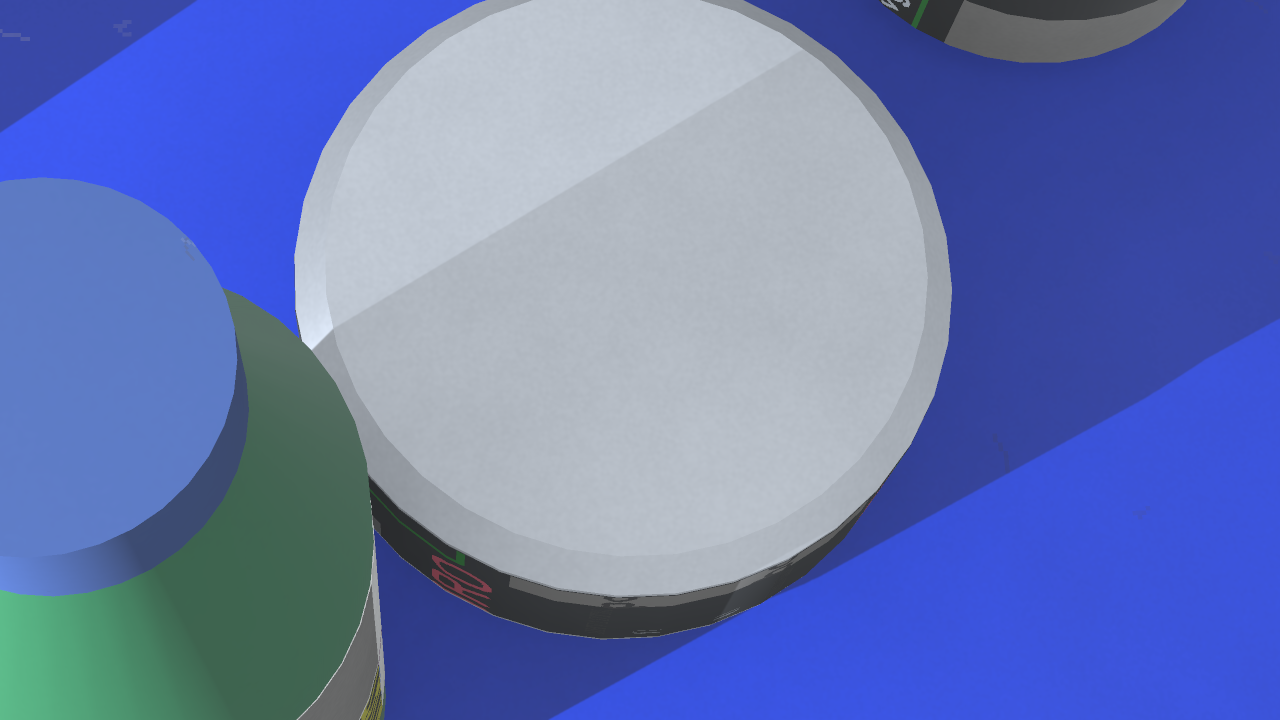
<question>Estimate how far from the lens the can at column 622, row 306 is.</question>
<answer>0.301 m.</answer>
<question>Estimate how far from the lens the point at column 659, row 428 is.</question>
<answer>0.297 m.</answer>
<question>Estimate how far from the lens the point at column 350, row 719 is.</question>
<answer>0.262 m.</answer>
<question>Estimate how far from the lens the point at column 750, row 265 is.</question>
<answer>0.304 m.</answer>
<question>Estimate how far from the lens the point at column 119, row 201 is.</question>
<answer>0.183 m.</answer>
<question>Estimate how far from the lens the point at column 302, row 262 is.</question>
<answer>0.302 m.</answer>
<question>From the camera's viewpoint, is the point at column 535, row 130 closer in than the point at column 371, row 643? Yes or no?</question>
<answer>no</answer>
